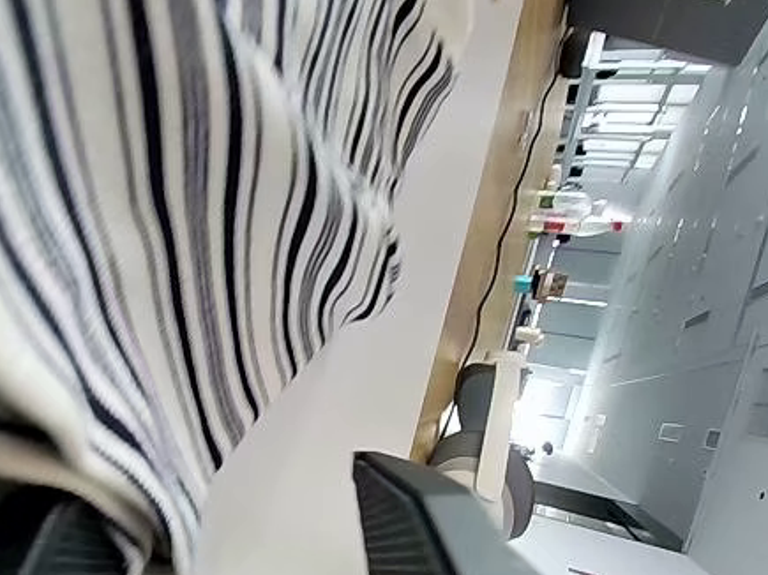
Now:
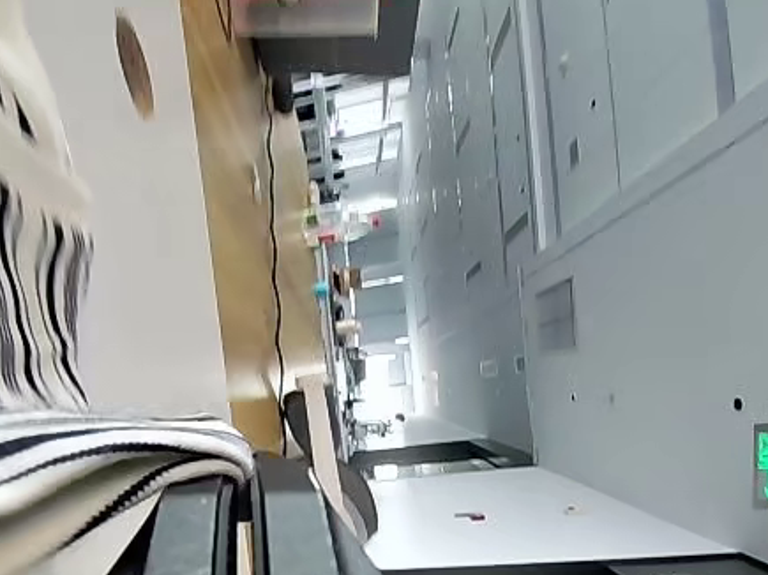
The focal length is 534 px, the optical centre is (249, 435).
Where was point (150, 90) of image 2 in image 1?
out of view
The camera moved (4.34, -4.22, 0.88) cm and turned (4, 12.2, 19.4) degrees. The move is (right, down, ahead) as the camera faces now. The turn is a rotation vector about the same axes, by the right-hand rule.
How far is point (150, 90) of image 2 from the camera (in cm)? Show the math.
Match in image 1: out of view, so can't triangulate
Depth ≈ 32.1 cm
